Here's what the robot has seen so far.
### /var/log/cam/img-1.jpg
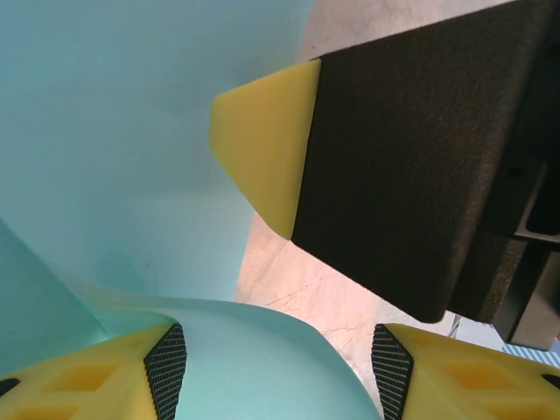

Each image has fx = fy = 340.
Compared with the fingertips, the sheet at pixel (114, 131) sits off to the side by 41 mm left.
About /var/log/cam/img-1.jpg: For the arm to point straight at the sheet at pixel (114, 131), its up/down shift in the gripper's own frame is 53 mm up.
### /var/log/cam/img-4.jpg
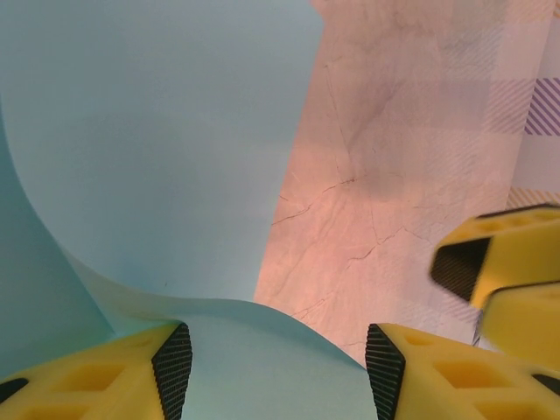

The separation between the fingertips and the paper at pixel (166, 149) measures 61 mm.
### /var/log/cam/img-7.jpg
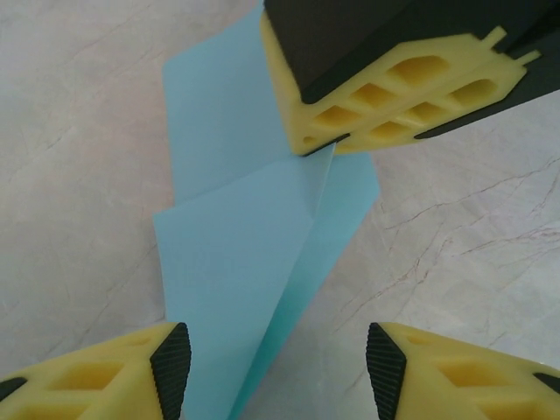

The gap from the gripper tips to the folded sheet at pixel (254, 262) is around 48 mm.
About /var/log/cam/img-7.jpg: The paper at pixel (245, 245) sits 53 mm from the gripper's fingertips.
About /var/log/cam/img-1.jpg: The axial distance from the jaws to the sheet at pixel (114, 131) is 17 mm.
